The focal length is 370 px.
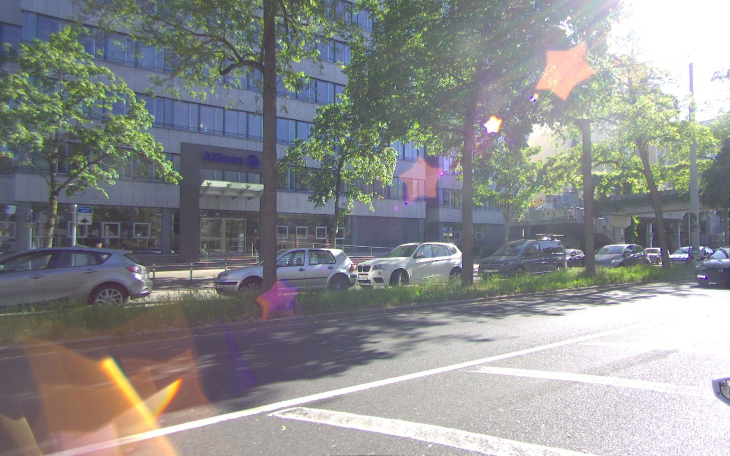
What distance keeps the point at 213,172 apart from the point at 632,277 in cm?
2653

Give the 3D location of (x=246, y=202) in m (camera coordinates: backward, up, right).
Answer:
(-29.05, 2.08, -9.38)

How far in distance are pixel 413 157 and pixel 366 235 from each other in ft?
30.7

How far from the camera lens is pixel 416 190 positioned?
37.6 metres

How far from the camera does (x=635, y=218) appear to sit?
47975 mm

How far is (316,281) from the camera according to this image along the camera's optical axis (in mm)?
10854

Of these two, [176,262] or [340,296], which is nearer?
[340,296]

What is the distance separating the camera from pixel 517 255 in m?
15.5

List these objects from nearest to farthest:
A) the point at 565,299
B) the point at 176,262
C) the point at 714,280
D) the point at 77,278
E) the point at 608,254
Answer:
the point at 77,278 < the point at 565,299 < the point at 714,280 < the point at 608,254 < the point at 176,262

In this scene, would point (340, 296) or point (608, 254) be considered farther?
point (608, 254)

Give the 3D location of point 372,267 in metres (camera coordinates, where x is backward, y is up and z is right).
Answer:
(-12.15, -1.15, 0.16)

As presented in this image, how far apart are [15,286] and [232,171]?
22289mm

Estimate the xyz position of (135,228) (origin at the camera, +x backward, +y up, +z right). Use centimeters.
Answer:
(-2758, 14, -1714)

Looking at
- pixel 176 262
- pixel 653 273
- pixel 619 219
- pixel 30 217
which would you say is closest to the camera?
pixel 653 273

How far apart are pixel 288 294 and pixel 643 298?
934 centimetres

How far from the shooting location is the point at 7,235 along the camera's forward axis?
2396 centimetres

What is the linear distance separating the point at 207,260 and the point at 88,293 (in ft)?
54.7

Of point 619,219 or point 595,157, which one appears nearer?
point 595,157

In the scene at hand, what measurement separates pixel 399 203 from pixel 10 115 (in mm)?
27798

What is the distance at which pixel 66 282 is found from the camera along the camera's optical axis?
25.9 feet

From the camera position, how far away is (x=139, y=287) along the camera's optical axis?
862 centimetres

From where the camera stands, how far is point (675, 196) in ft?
108

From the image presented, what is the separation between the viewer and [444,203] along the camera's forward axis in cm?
4411
